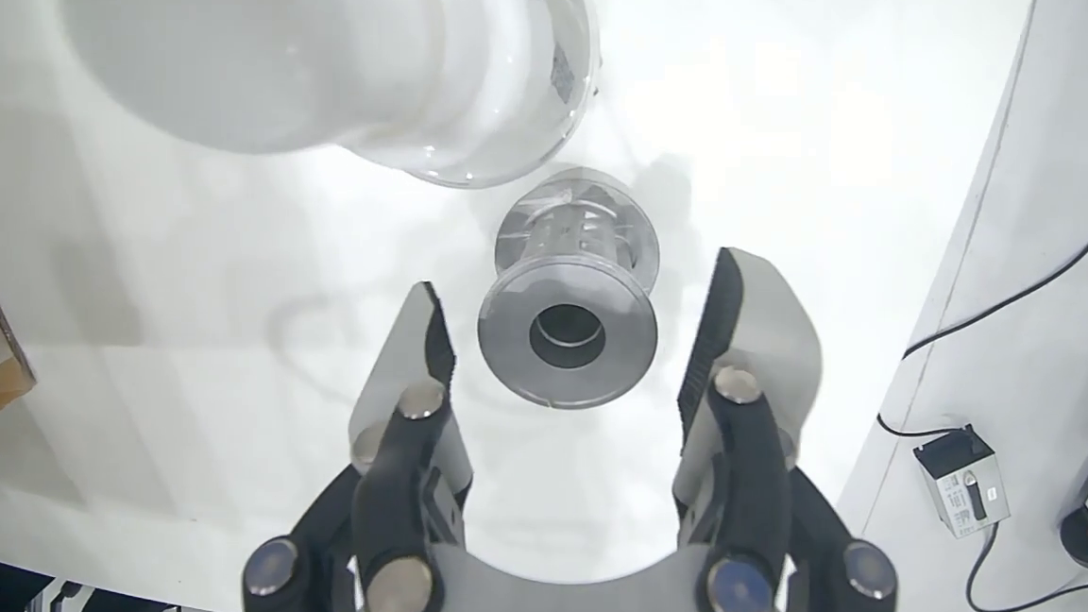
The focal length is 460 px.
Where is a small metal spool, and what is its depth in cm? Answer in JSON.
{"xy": [569, 332], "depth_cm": 11.9}
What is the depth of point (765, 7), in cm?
13.7
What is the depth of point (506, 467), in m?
0.22
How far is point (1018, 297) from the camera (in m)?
0.75
